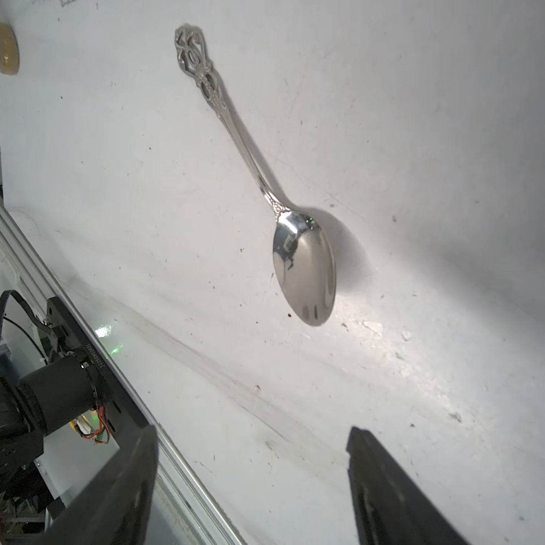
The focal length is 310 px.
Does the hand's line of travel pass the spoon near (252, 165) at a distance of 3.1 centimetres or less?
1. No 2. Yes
1. No
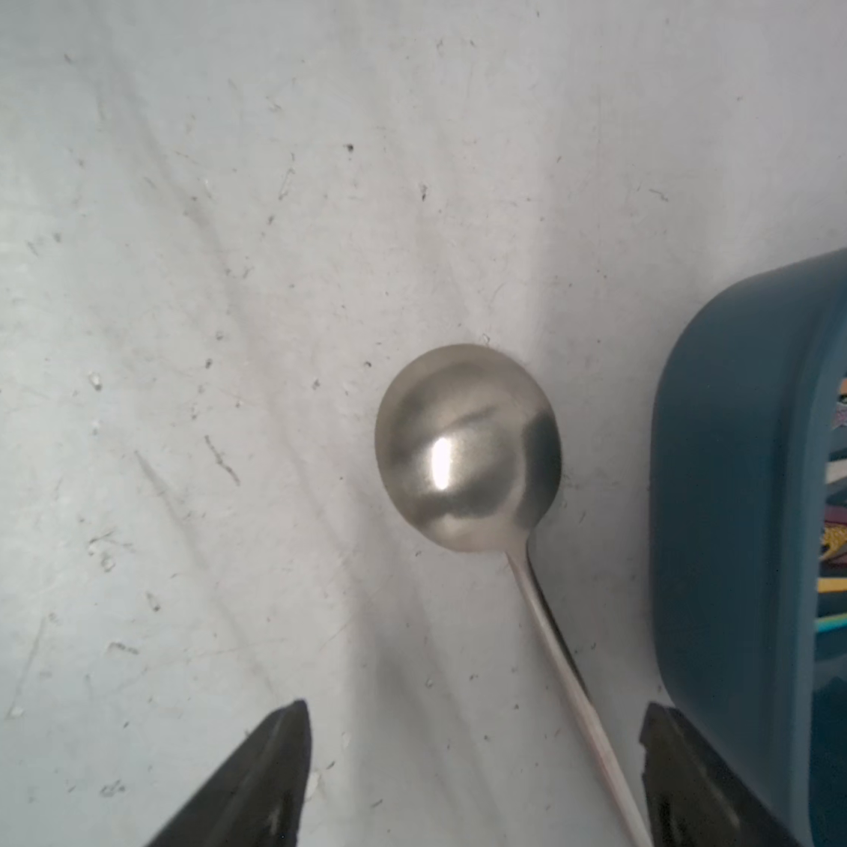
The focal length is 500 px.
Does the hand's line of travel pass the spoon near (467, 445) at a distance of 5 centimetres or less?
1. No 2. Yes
2. Yes
